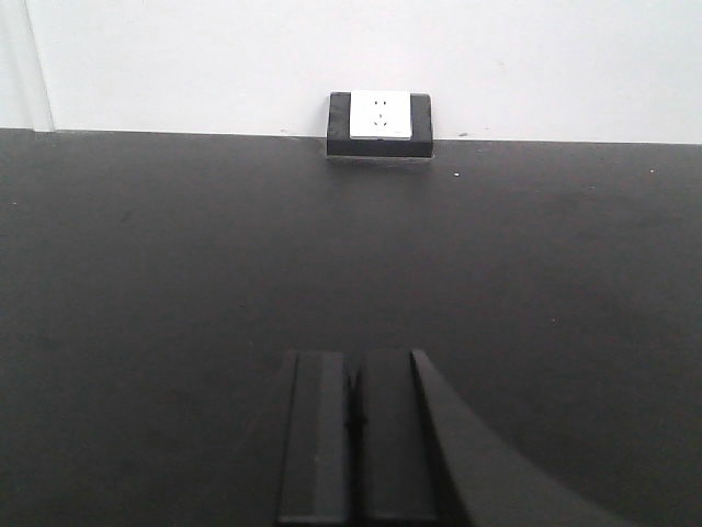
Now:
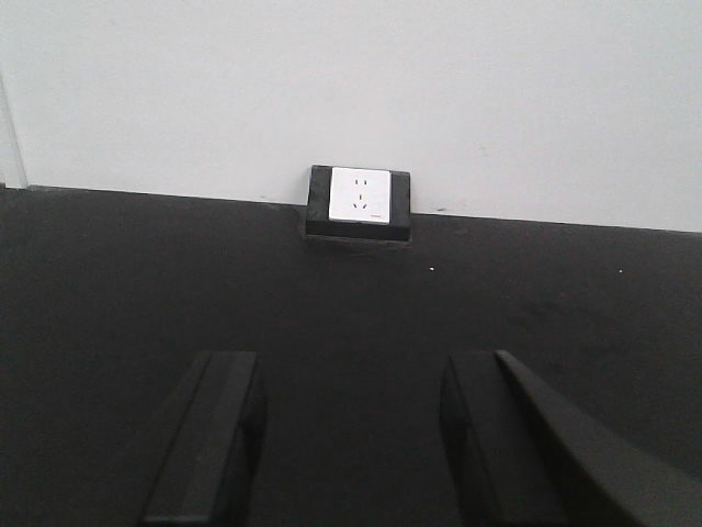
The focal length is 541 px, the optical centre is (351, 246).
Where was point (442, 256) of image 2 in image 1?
[466, 166]
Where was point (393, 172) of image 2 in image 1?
[412, 94]
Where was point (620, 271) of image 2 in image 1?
[650, 171]
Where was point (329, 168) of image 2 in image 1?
[348, 93]
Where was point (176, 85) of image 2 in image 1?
[195, 14]
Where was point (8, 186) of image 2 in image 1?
[36, 130]
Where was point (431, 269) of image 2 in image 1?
[456, 175]
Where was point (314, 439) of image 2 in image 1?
[347, 287]
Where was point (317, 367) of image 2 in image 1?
[346, 240]
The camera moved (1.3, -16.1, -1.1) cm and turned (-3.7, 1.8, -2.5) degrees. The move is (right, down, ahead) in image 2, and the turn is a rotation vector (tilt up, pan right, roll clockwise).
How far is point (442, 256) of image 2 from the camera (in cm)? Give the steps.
Same point in image 1: (466, 166)
Lens distortion: small
With the camera's turn undone = (466, 166) rotated by (3.7, -1.8, 2.5) degrees = (454, 135)
Disparity in y = 135 - 256 = -121 px
Pixels from centre = 135 - 246 = -111 px
Depth = (focal length × move down - pixels from centre × move ahead) / disparity = (541 × (-16.1) - (-111) × (-1.1)) / (-121) = (-8710.1 - 122.1) / (-121) = -8832.2 / (-121) = 73.0 cm
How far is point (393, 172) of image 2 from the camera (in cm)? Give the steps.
Same point in image 1: (412, 94)
Lens distortion: small
With the camera's turn undone = (412, 94) rotated by (3.7, -1.8, 2.5) degrees = (403, 59)
Disparity in y = 59 - 172 = -113 px
Pixels from centre = 59 - 246 = -187 px
Depth = (focal length × move down - pixels from centre × move ahead) / disparity = (541 × (-16.1) - (-187) × (-1.1)) / (-113) = (-8710.1 - 205.7) / (-113) = -8915.8 / (-113) = 78.9 cm
